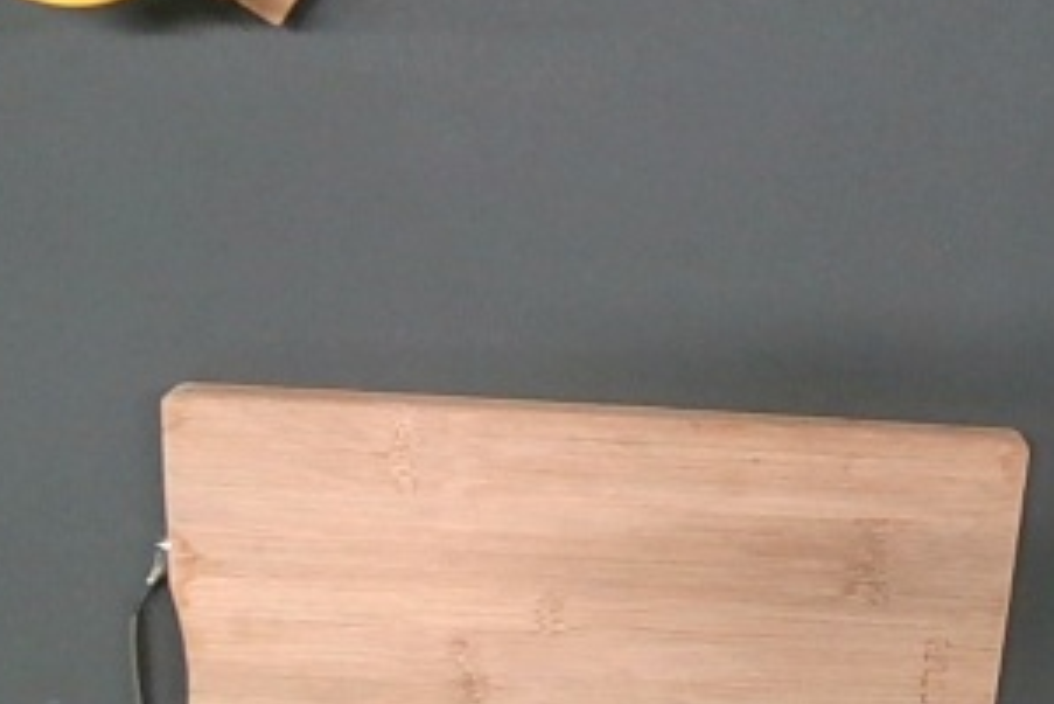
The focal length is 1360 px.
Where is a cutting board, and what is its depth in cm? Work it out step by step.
Pixel: (593, 677)
Edge pixels: (187, 654), (991, 699)
Apparent size = √((991 − 187)² + (699 − 654)²) = 805 px
Real size ≈ 32.5 cm
Distance from the camera = focal length × real size ÷ apparent size = 1360 × 32.5 ÷ 805 = 54.9 cm
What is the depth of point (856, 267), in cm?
51.3
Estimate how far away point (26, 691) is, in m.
0.557
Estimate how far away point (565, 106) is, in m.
0.496
